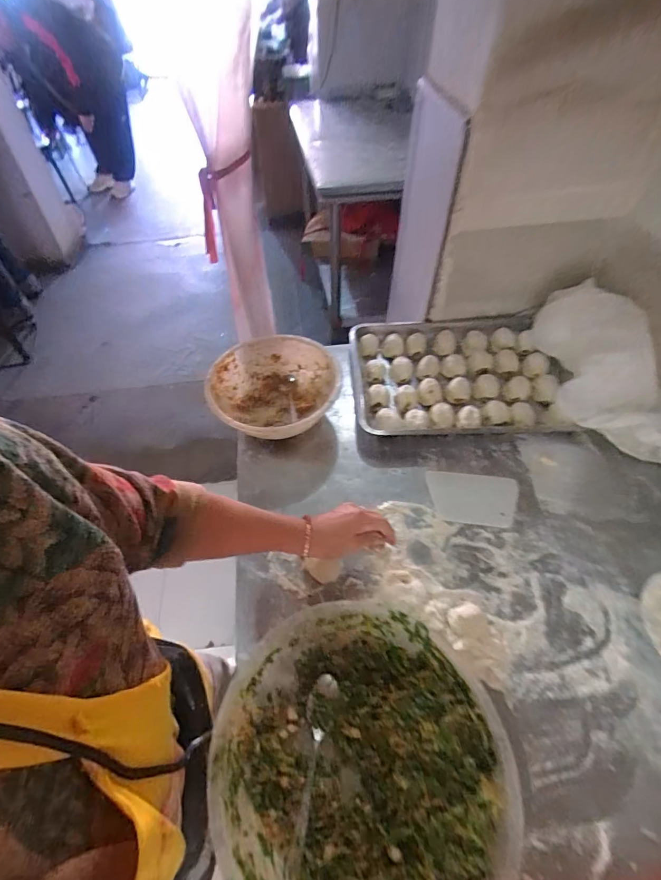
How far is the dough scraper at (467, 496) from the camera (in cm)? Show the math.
Endpoints: (428, 489), (518, 499)
Actual span ≈ 15.7 cm
Span in the image = √((518 − 428)² + (499 − 489)²) = 91 px
Focal length ≈ 400 px
Distance from the camera = focal length × actual span / span in the image = 400 × 15.7 / 91 = 69.0 cm
